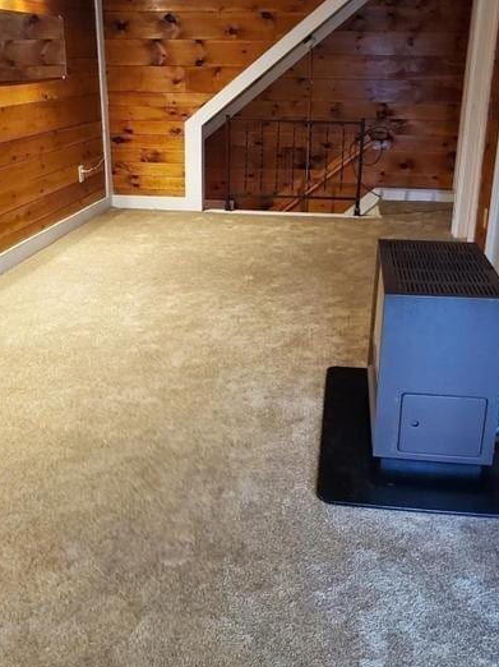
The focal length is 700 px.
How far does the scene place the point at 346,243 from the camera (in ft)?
16.5

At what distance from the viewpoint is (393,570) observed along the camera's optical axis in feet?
5.81

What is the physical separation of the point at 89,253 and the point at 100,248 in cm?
15

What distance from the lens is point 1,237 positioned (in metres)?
4.26

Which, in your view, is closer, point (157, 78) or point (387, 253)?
point (387, 253)

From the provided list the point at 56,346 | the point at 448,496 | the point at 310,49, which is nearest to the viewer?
the point at 448,496

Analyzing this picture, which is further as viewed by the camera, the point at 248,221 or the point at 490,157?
the point at 248,221

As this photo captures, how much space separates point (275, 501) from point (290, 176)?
5649 mm

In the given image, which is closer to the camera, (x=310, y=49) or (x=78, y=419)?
(x=78, y=419)

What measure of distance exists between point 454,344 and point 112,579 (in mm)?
1122

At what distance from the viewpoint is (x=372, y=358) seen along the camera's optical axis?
2.48m

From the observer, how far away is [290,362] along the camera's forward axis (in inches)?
119

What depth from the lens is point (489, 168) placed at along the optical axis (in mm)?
4094

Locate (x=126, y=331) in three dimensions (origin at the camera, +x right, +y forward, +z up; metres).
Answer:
(-0.58, 3.36, 0.01)

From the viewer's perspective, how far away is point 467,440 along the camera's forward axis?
2.10 metres

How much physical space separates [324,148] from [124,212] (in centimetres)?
228

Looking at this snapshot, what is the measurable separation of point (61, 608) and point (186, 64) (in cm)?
496

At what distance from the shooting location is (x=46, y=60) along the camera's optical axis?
463 centimetres

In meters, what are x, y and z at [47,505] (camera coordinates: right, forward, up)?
(-0.59, 2.05, -0.50)

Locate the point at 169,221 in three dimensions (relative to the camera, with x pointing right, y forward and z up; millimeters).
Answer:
(-651, 5712, 904)

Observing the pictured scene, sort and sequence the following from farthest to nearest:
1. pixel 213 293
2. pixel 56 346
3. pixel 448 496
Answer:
1. pixel 213 293
2. pixel 56 346
3. pixel 448 496

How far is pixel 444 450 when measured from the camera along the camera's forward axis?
2.13 meters

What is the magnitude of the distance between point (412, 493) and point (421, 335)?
18.9 inches
